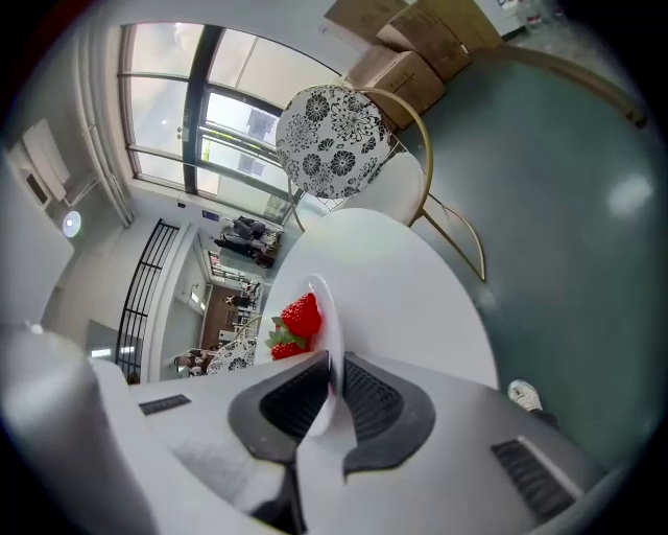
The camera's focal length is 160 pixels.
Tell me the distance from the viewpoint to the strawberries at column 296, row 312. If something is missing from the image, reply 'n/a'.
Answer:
Approx. 14.0 cm
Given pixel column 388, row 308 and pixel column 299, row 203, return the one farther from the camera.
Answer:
Pixel column 299, row 203
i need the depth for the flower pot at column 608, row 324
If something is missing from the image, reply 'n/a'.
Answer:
n/a
